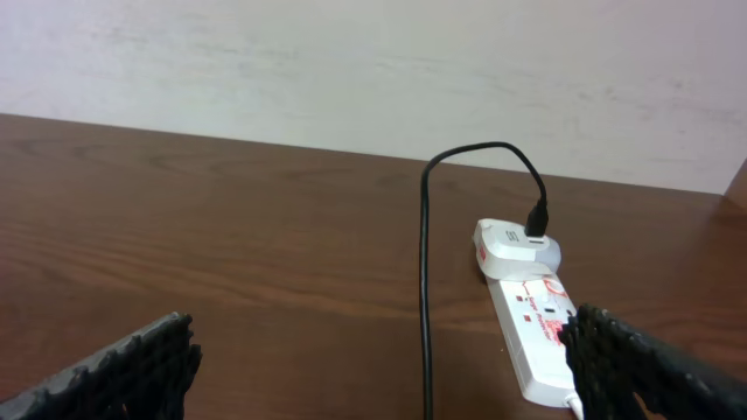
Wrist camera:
gripper lateral delta to the white adapter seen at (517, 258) (m) = right 0.128
tool tip to the white adapter along axis (m) = 0.213
